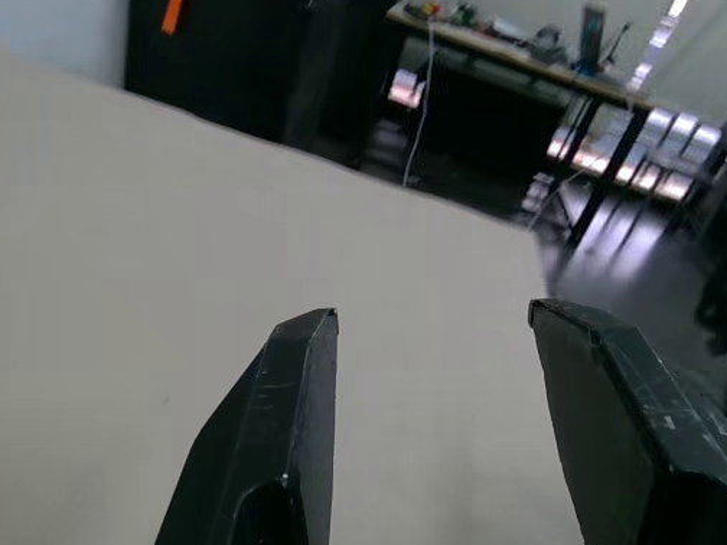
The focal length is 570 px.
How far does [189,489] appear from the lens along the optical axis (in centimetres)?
6.4

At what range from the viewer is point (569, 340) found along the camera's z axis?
0.284ft

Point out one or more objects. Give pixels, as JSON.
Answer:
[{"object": "dark desk", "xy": [524, 68]}]

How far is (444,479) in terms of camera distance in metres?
0.27

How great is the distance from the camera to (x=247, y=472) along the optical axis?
0.205ft

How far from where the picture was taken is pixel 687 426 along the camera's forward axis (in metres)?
0.07

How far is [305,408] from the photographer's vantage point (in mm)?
70

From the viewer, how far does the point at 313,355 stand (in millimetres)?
82
